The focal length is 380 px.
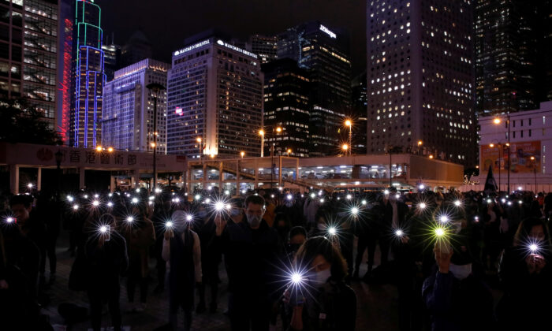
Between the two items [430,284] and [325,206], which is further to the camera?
[325,206]

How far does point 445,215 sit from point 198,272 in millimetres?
4163

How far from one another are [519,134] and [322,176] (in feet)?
140

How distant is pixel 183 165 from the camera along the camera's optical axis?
43406mm

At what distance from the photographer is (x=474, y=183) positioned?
79125mm

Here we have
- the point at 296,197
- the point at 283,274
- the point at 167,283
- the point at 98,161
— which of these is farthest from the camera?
the point at 98,161

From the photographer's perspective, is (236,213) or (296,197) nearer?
(236,213)

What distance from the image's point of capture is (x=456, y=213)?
6.41 meters

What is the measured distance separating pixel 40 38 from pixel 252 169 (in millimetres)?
50959

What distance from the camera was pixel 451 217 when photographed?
6164mm

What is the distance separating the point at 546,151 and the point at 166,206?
80.1 meters

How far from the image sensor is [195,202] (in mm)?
13992

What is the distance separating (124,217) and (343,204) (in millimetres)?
5589

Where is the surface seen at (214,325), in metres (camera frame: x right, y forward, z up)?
(-0.98, 5.96, -2.54)

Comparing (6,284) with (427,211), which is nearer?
(6,284)

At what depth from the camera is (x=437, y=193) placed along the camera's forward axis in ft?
44.5

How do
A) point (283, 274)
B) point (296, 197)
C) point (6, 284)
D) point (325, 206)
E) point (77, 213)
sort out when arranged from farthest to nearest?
1. point (296, 197)
2. point (77, 213)
3. point (325, 206)
4. point (283, 274)
5. point (6, 284)

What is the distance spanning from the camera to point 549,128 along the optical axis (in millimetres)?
72062

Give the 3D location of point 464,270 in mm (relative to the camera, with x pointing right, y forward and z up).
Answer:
(1627, 3240, -907)

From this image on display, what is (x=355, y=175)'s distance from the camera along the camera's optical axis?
2478 inches

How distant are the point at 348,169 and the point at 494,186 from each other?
4404 centimetres

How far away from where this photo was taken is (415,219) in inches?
237

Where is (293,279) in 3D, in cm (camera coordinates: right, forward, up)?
(14, 304, -92)
